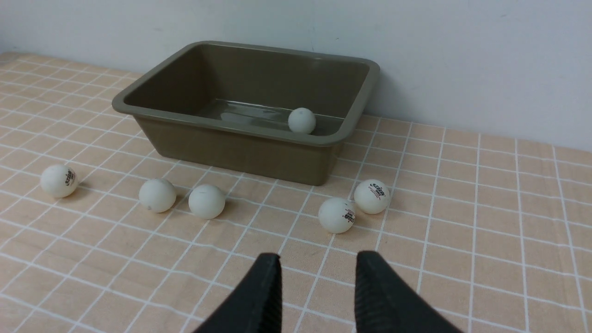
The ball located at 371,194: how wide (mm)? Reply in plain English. The breadth of the ball located at 371,194 is about 39 mm.
